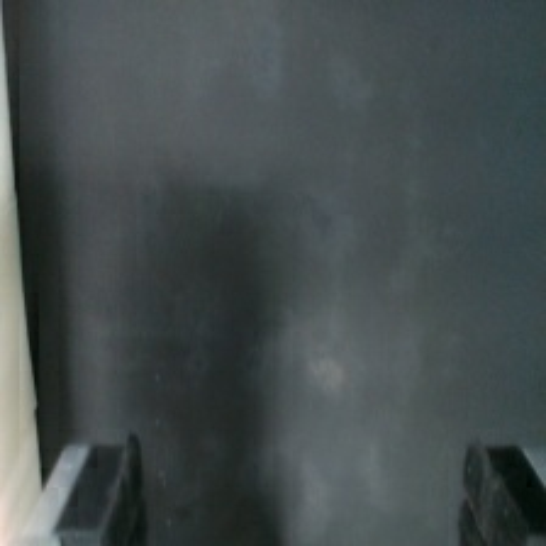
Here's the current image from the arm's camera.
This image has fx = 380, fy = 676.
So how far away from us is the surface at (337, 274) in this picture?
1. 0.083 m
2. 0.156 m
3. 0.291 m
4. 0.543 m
2

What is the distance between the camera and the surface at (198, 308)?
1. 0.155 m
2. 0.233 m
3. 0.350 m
1

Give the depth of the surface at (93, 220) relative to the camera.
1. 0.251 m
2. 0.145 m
2

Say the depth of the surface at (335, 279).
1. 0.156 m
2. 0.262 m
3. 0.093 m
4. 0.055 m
1

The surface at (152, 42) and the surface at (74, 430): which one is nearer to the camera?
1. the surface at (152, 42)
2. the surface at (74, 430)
1

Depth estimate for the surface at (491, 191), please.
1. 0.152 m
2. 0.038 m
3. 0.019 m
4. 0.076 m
1

